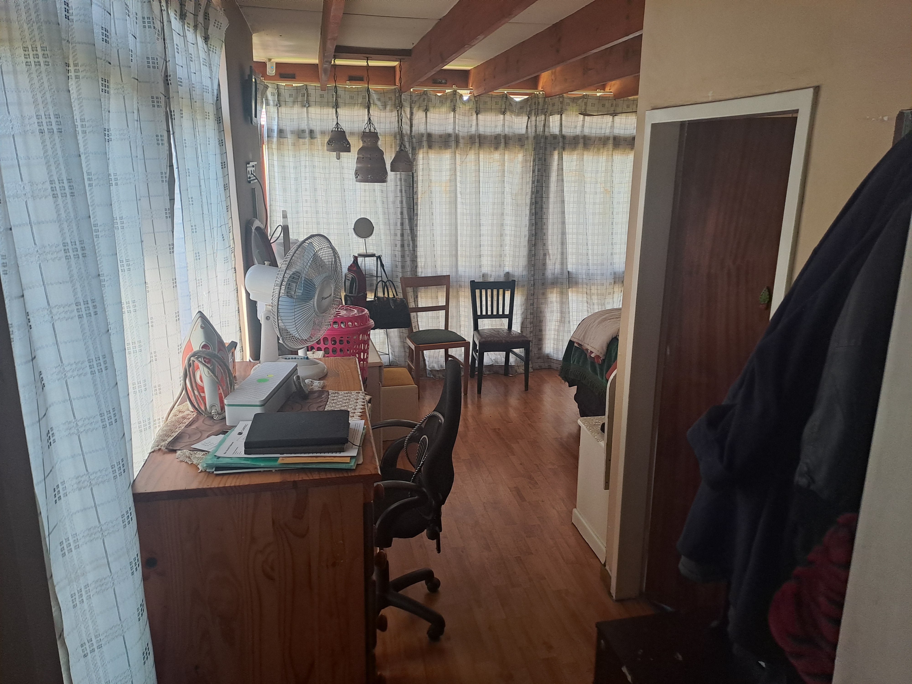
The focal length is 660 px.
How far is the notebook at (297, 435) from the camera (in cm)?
148.6
